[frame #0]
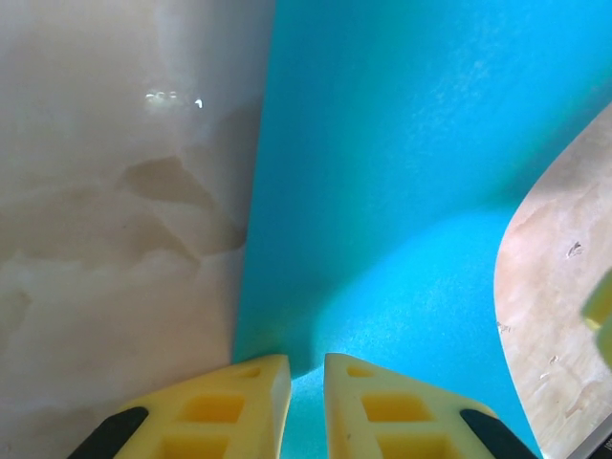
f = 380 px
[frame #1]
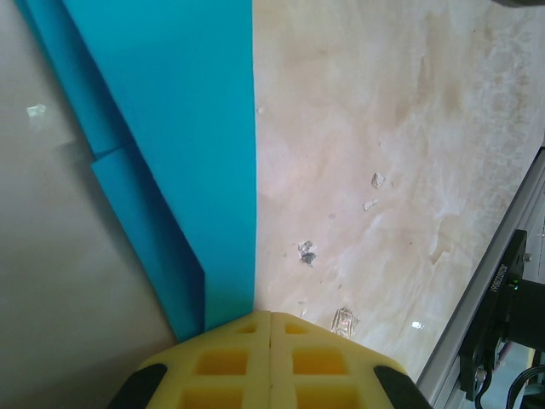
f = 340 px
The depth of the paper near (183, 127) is 66 mm.
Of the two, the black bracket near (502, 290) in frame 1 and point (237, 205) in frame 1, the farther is the black bracket near (502, 290) in frame 1.
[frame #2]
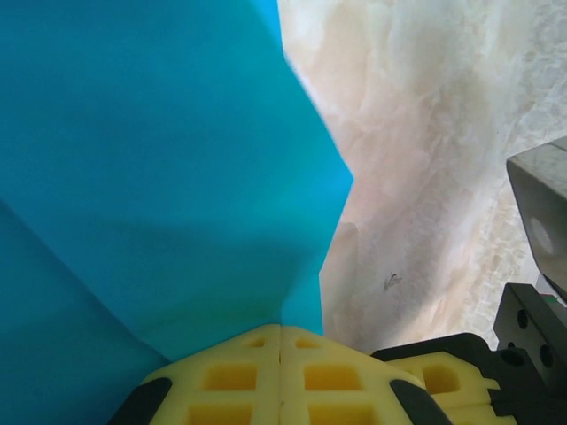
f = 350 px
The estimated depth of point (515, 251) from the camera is 305 mm.
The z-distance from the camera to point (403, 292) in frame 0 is 106 mm.
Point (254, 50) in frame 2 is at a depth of 66 mm.
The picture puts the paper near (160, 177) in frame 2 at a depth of 61 mm.
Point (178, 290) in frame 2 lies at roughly 71 mm from the camera.
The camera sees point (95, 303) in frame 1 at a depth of 63 mm.
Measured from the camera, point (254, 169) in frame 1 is 80 mm away.
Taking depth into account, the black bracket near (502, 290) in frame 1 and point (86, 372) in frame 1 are 367 mm apart.
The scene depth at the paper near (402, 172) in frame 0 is 88 mm.
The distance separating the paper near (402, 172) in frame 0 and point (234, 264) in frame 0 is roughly 44 mm.
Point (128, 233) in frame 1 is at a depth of 64 mm.
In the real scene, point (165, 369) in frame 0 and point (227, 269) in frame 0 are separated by 23 mm, point to point.
